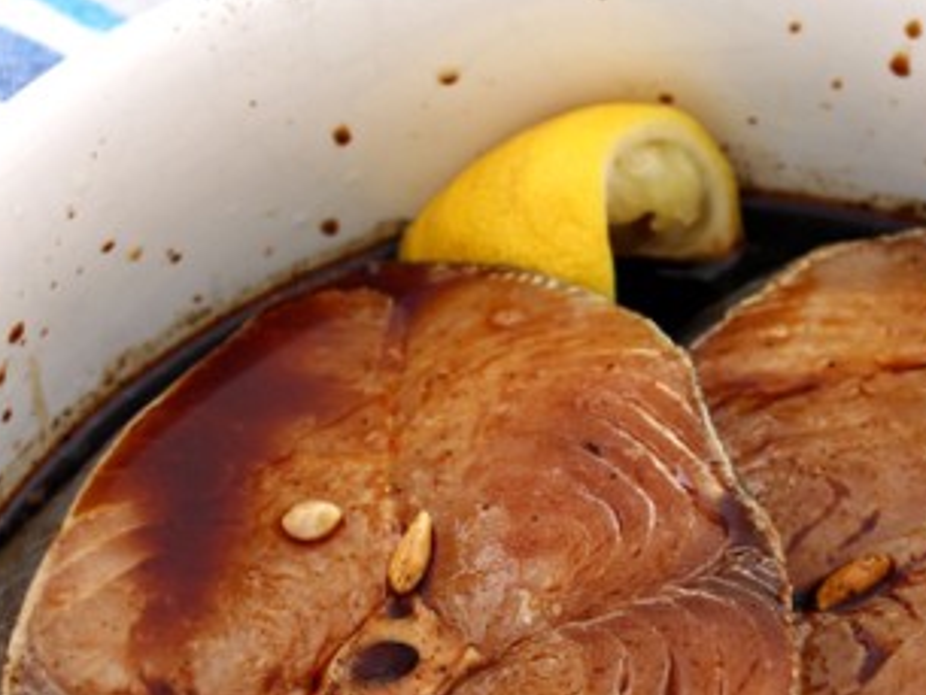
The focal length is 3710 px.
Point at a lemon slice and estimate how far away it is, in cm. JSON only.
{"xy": [587, 198], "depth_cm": 62.6}
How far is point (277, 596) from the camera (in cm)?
57.9
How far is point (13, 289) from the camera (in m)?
0.617
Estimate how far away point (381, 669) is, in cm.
56.7
